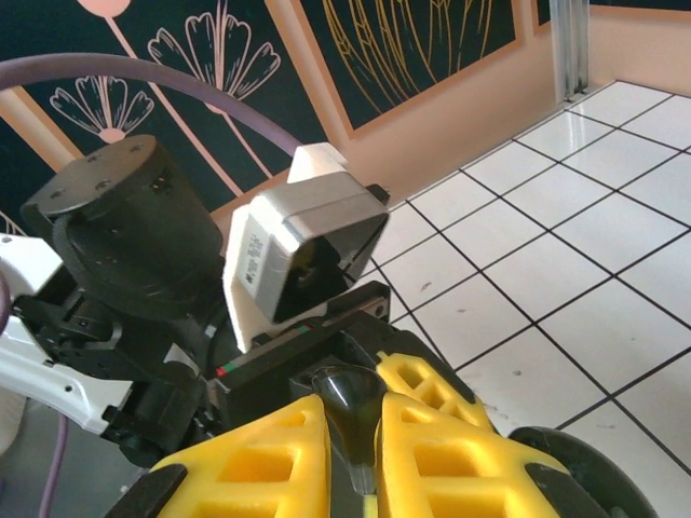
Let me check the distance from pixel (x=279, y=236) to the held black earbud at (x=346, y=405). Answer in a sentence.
The distance separating pixel (x=279, y=236) and the held black earbud at (x=346, y=405) is roughly 5.1 cm.
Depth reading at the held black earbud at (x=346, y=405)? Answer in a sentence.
The held black earbud at (x=346, y=405) is at a depth of 8.6 cm.
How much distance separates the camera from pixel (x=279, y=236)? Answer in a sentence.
Pixel (x=279, y=236) appears at a camera distance of 11.7 cm.
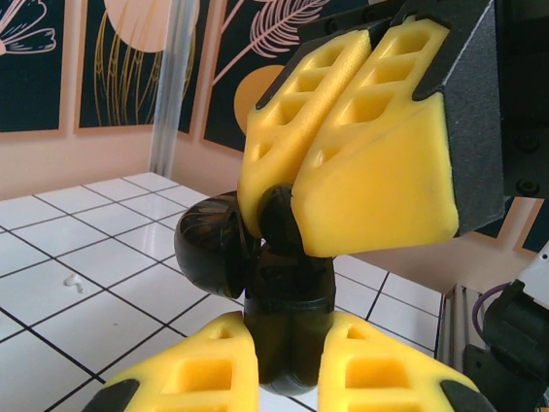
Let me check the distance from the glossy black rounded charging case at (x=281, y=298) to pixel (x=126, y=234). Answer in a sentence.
The distance separating the glossy black rounded charging case at (x=281, y=298) and pixel (x=126, y=234) is roughly 60.3 cm.
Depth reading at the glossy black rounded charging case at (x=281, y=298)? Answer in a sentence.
The glossy black rounded charging case at (x=281, y=298) is at a depth of 7.8 cm.
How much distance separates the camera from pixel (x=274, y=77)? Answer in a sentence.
Pixel (x=274, y=77) appears at a camera distance of 81.4 cm.
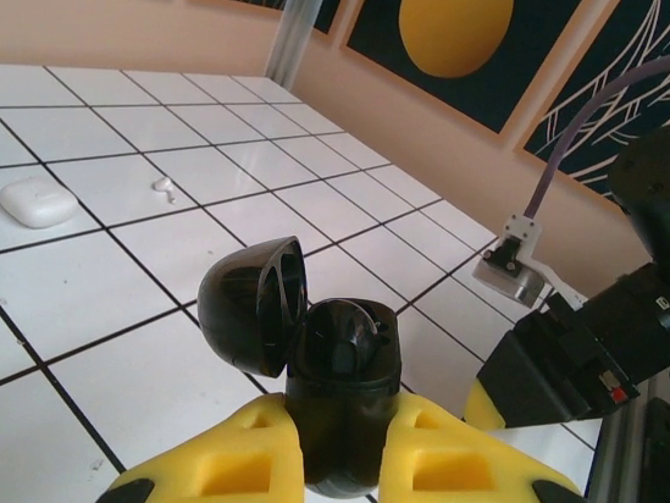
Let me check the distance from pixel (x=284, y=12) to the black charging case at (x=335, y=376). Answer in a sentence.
The distance separating pixel (x=284, y=12) and the black charging case at (x=335, y=376) is roughly 88.6 cm.
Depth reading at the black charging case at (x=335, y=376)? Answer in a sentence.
The black charging case at (x=335, y=376) is at a depth of 7.8 cm.
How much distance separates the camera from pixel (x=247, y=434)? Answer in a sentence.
Pixel (x=247, y=434) appears at a camera distance of 7.3 cm.
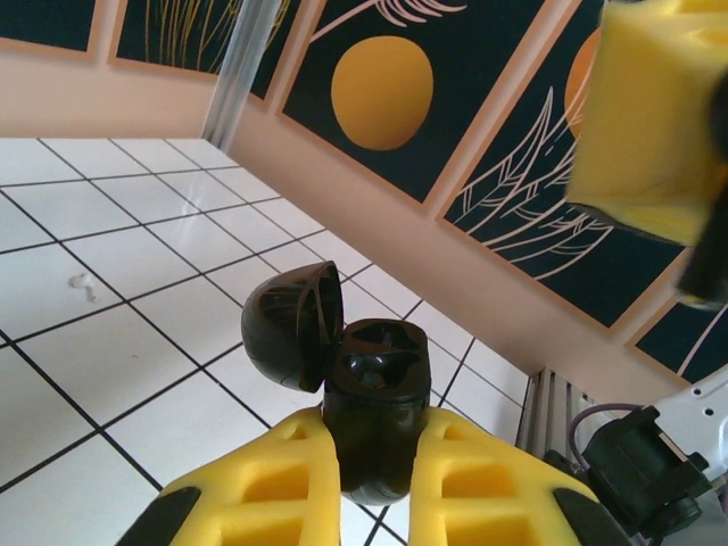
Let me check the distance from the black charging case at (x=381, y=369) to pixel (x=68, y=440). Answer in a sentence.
The distance separating the black charging case at (x=381, y=369) and pixel (x=68, y=440) is roughly 30.3 cm.
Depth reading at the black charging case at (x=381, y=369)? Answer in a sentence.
The black charging case at (x=381, y=369) is at a depth of 9.3 cm.
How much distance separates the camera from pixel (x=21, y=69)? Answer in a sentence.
Pixel (x=21, y=69) appears at a camera distance of 52.3 cm.
